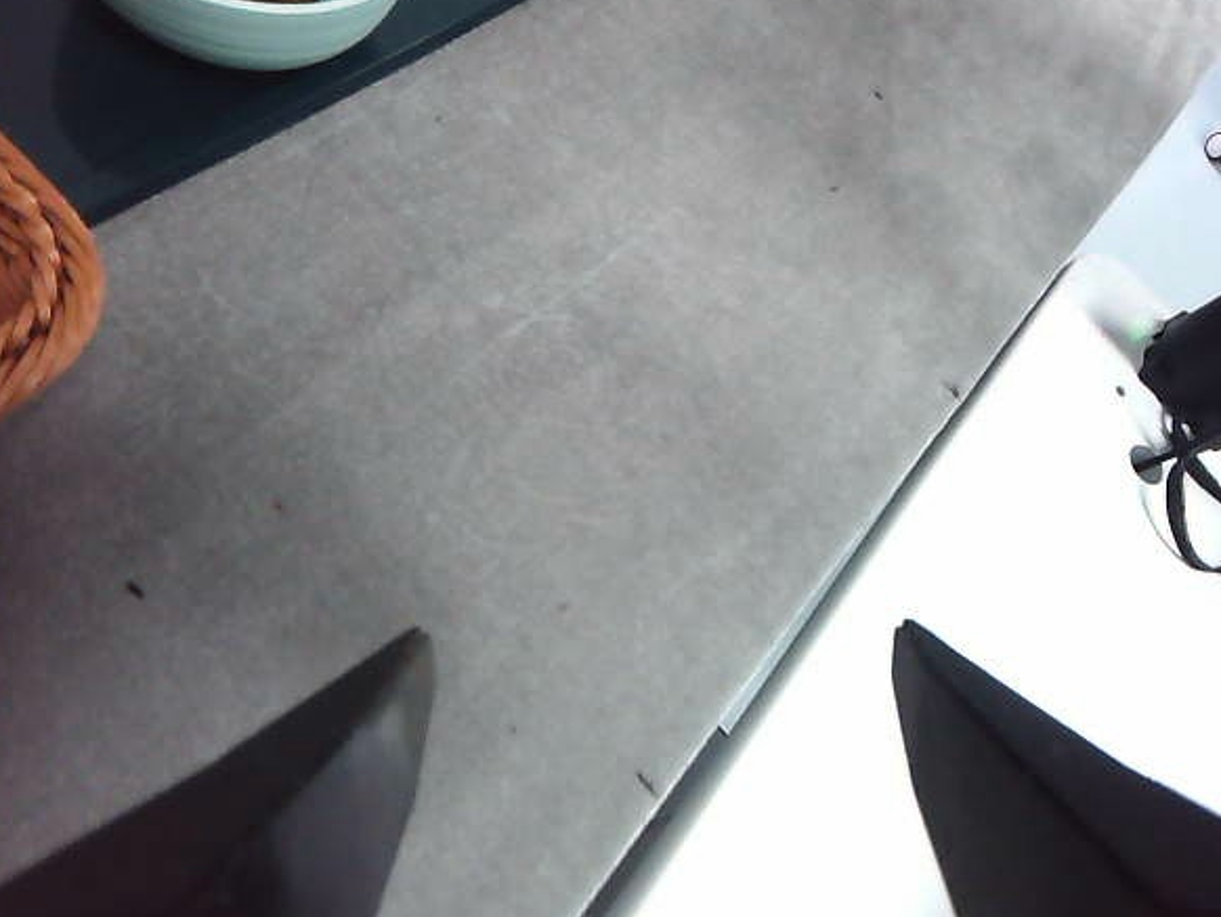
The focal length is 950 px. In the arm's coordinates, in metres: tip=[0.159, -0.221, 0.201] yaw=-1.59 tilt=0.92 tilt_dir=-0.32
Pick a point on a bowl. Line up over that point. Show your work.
Bowl: pixel (215, 28)
Spot straight below the gripper: (440, 815)
Offset right in the picture ≈ -0.101 m
Offset up in the picture ≈ 0.209 m
Picture right, in the arm's axes = (cos(yaw), sin(yaw)) = (cos(-1.59), sin(-1.59)) = (-0.019, -1.000)
Picture up, in the arm's axes = (-sin(yaw), cos(yaw)) = (1.000, -0.019)
Move = offset right * picture right + offset up * picture up = -0.101 * (-0.019, -1.000) + 0.209 * (1.000, -0.019) = (0.211, 0.097) m
Goal = tip + move = (0.159, -0.221) + (0.211, 0.097) = (0.370, -0.124) m
Length of the move = sqrt(0.211^2 + 0.097^2) = 0.232 m
Lined up before the move (within 0.02 m)? 0.232 >= 0.02, so no
